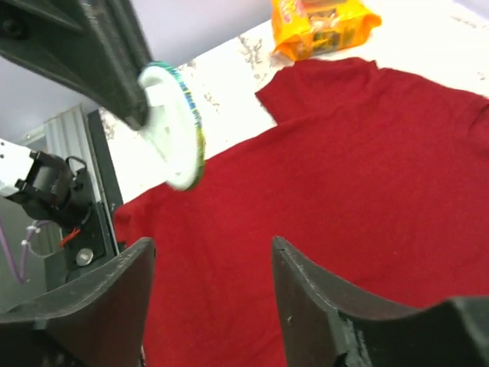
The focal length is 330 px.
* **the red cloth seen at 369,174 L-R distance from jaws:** Right by 22 centimeters
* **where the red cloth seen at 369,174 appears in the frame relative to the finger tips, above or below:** Above
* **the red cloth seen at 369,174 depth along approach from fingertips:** 26 centimeters
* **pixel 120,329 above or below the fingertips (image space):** Below
